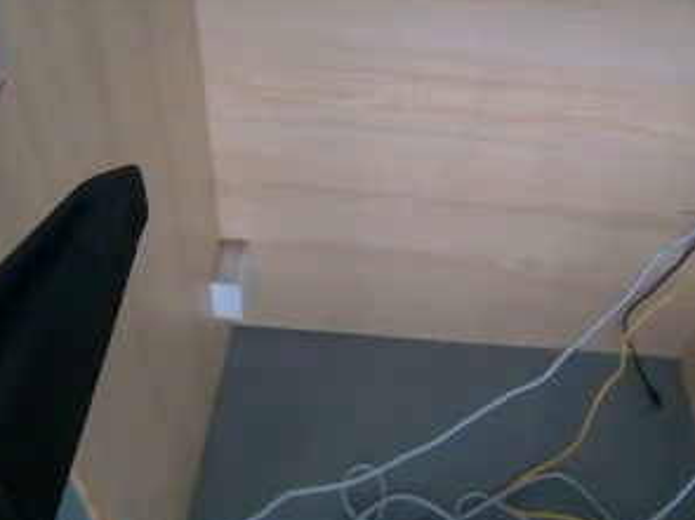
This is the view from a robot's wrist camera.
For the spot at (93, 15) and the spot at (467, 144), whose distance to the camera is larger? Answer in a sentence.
The spot at (467, 144) is the farther one.
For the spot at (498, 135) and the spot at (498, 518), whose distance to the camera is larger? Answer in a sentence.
The spot at (498, 518) is the farther one.
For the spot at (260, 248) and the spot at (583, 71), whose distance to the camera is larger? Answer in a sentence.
The spot at (260, 248) is the farther one.
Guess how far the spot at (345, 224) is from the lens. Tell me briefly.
Roughly 1124 mm.
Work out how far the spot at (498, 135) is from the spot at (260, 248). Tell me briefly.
Estimated: 388 mm.
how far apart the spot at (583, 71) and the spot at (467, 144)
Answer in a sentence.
My estimate is 169 mm.
